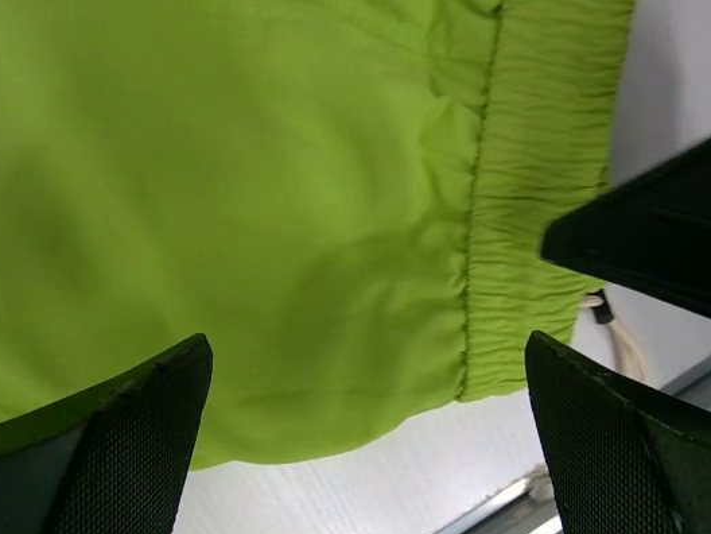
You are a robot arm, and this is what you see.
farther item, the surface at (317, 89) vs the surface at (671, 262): surface at (317, 89)
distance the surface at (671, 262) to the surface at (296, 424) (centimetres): 14.6
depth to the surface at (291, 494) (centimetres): 22.3
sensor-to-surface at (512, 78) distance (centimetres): 20.6
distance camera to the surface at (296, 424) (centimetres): 21.1
